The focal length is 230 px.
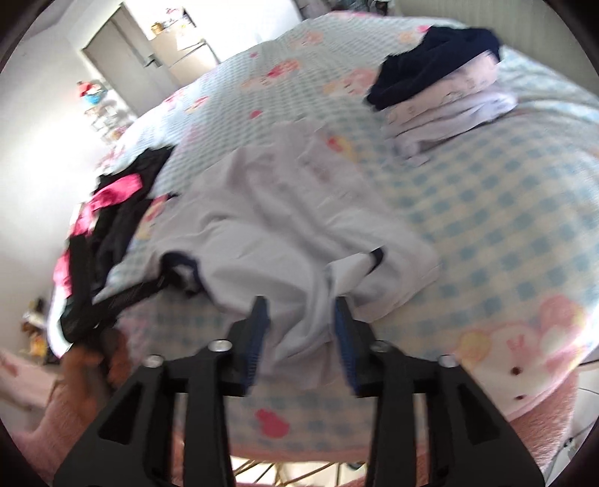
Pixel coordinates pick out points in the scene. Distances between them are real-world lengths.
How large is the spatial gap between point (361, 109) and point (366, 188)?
213 mm

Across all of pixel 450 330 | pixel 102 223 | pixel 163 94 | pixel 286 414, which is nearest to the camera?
pixel 450 330

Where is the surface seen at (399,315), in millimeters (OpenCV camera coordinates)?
(86, 60, 176)

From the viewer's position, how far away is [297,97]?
459 millimetres

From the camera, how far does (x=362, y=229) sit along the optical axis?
199 millimetres

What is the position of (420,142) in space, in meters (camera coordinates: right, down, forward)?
(0.165, -0.138, 0.257)

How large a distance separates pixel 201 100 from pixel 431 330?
1.003m

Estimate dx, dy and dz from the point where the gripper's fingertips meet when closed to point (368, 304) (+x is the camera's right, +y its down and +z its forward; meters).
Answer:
(0.053, 0.010, 0.040)

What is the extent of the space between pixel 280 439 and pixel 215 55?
7.775 feet

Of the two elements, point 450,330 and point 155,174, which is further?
point 155,174

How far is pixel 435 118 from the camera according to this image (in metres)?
0.231

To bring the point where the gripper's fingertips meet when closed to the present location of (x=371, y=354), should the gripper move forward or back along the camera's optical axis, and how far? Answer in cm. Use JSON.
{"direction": "back", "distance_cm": 5.7}

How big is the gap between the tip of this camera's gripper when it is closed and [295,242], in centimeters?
10.9

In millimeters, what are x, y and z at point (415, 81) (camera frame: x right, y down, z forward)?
(147, -205, 208)

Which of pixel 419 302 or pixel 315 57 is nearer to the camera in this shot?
pixel 419 302

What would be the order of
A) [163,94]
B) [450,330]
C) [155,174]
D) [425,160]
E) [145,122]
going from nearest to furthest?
[450,330]
[425,160]
[155,174]
[145,122]
[163,94]

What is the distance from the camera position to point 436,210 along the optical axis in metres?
0.204

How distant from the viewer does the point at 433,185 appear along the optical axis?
8.61 inches

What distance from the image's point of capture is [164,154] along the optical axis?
58.4 centimetres

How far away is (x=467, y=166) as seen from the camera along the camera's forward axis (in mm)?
192

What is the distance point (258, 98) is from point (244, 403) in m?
0.670

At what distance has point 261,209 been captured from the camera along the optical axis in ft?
0.883

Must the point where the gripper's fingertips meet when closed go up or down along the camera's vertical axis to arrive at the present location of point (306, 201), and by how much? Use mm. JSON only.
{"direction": "up", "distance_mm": 85}

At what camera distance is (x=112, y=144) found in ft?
6.017

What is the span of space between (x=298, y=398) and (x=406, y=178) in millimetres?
266

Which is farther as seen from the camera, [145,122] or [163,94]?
[163,94]

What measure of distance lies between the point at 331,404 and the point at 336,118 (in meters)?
0.416
